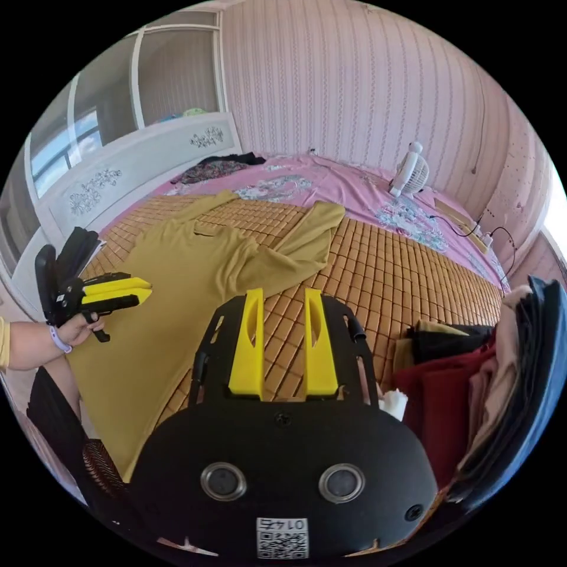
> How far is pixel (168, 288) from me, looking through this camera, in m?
About 0.329 metres
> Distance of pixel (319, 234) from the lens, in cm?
About 41.1 centimetres
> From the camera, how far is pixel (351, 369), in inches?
About 2.5 inches
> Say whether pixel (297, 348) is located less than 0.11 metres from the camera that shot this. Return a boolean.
False
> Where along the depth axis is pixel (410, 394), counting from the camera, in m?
About 0.155 metres
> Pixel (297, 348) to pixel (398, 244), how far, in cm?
About 41.1 centimetres
